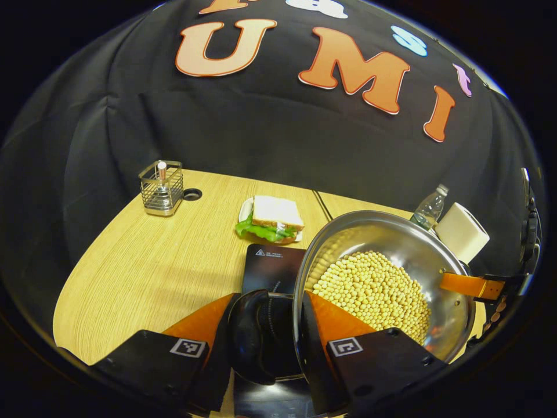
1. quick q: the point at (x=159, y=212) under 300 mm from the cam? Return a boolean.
false
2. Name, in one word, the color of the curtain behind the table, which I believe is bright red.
Black
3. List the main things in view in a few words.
Sandwich, metal bowl of beans, wire basket, bottle, table, gripper, wall letters
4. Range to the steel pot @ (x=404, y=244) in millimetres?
around 233 mm
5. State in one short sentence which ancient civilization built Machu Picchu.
The Inca civilization built Machu Picchu.
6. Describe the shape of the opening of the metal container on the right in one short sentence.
The opening of the metal container is round.
